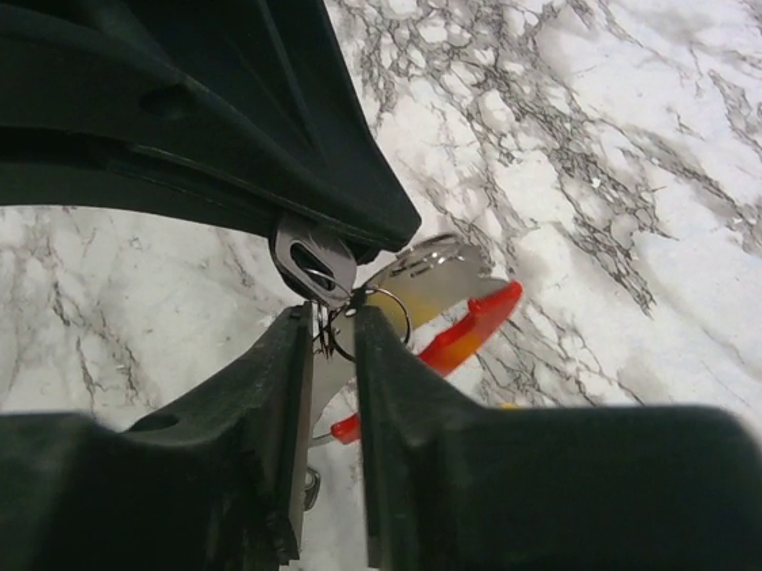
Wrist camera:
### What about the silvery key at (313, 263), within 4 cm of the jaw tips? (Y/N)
Y

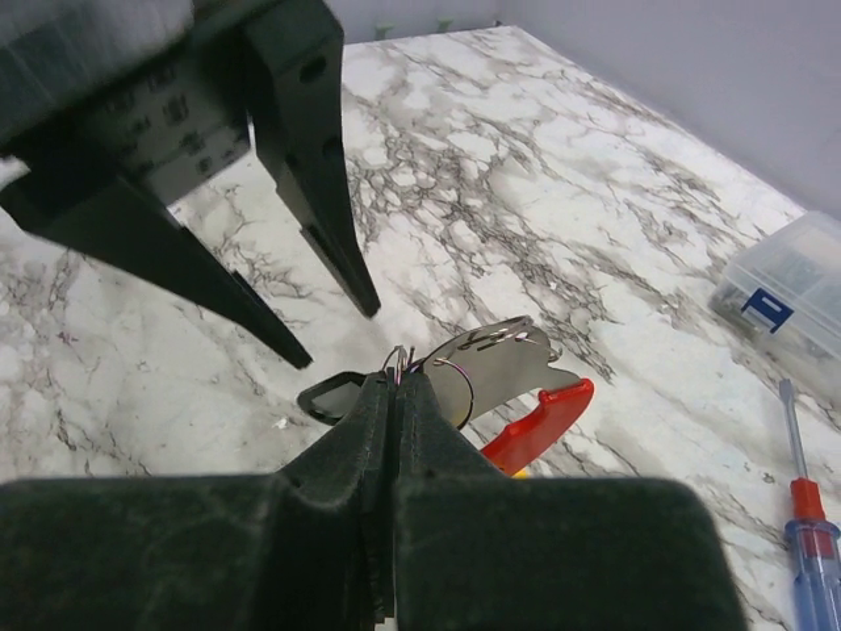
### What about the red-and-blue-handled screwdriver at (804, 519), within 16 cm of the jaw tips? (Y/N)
N

